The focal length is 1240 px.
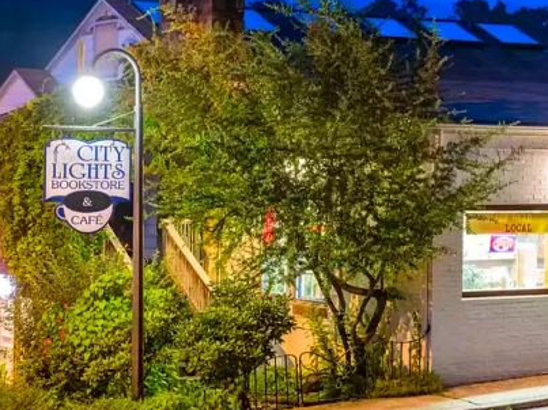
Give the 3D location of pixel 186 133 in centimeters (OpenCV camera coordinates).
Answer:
(-121, -99, 1724)

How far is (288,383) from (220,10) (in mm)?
7278

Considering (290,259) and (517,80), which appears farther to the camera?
(517,80)

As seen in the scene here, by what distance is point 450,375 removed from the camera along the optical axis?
1689 cm

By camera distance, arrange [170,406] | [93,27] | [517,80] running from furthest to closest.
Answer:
1. [93,27]
2. [517,80]
3. [170,406]

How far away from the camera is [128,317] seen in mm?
15891

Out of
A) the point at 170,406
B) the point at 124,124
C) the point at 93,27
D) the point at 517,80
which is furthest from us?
the point at 93,27

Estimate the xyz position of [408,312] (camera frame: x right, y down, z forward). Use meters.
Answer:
(1.82, 1.46, 17.02)

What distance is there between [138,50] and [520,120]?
6.41m

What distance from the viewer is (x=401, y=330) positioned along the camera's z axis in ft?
56.0

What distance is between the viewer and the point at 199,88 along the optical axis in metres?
17.5

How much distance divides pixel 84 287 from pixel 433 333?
469 cm

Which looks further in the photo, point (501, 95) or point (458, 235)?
point (501, 95)

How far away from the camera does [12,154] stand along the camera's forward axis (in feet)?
58.2

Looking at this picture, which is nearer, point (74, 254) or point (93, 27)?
point (74, 254)

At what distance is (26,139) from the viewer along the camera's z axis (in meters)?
17.5

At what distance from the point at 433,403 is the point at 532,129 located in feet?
13.8

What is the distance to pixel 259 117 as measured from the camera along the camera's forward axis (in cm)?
1619

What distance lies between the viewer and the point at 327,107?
16.0 meters

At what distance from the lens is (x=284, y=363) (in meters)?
17.8

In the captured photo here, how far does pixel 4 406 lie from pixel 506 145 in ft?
25.0

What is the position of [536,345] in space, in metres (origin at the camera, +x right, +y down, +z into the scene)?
(3.66, 1.96, 17.62)

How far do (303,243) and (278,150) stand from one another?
1.23m
